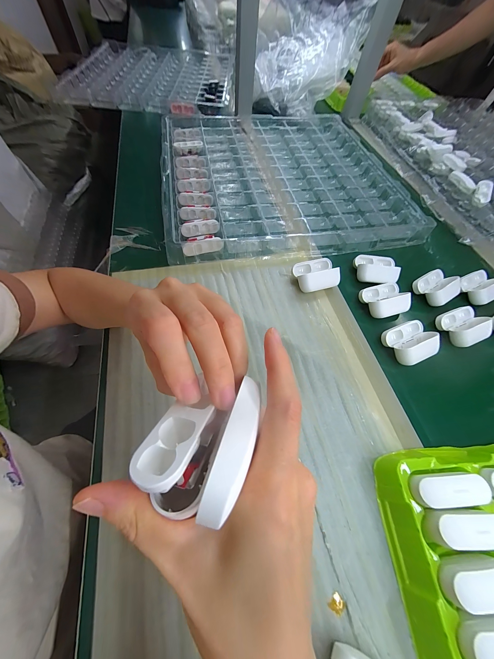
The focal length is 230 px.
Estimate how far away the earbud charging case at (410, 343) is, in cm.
31.2
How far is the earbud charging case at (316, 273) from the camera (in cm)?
34.9
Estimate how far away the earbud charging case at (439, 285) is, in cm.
36.5
